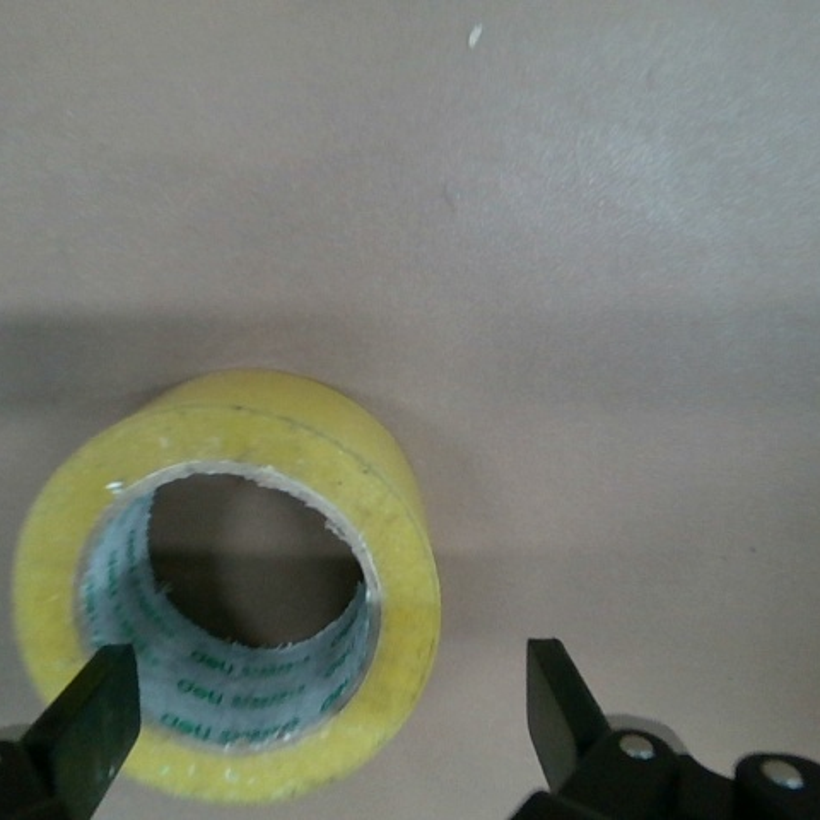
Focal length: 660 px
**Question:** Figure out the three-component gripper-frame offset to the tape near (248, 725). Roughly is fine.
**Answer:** 0.02m left, 0.03m down, 0.01m forward

